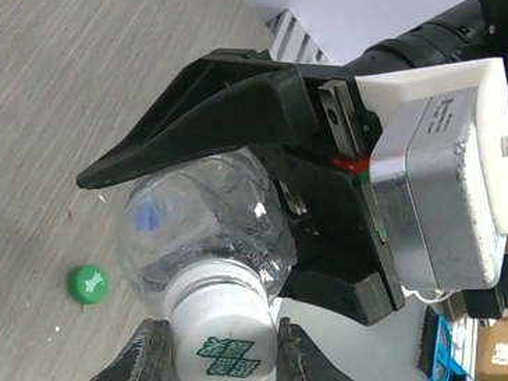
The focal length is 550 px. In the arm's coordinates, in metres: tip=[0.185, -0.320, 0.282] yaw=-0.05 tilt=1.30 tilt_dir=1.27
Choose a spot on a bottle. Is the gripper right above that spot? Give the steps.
Bottle: pixel (203, 244)
Going straight down, the gripper lands at: (222, 328)
Gap right in the picture: about 0.011 m (as if seen from straight overhead; perspective puts the point's pixel left of the landing spot)
Gap up in the picture: about 0.034 m
Picture right, in the arm's axes = (cos(yaw), sin(yaw)) = (cos(-0.05), sin(-0.05)) = (0.999, -0.050)
Picture up, in the arm's axes = (-sin(yaw), cos(yaw)) = (0.050, 0.999)
Move = gap right * picture right + gap up * picture up = 0.011 * (0.999, -0.050) + 0.034 * (0.050, 0.999) = (0.013, 0.033) m
New position = tip + move = (0.185, -0.320) + (0.013, 0.033) = (0.198, -0.287) m
Distance to move = sqrt(0.013^2 + 0.033^2) = 0.035 m
Lined up (within 0.02 m)? 0.035 >= 0.02, so no
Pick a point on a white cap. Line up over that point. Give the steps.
White cap: pixel (216, 310)
Going straight down, the gripper lands at: (222, 328)
Gap right in the picture: about -0.010 m
Gap up in the picture: about 0.001 m
Picture right, in the arm's axes = (cos(yaw), sin(yaw)) = (cos(-0.05), sin(-0.05)) = (0.999, -0.050)
Picture up, in the arm's axes = (-sin(yaw), cos(yaw)) = (0.050, 0.999)
Move = gap right * picture right + gap up * picture up = -0.010 * (0.999, -0.050) + 0.001 * (0.050, 0.999) = (-0.010, 0.001) m
New position = tip + move = (0.185, -0.320) + (-0.010, 0.001) = (0.175, -0.319) m
Distance to move = sqrt((-0.010)^2 + 0.001^2) = 0.010 m
Lined up before moving (within 0.02 m)? 0.010 < 0.02, so yes
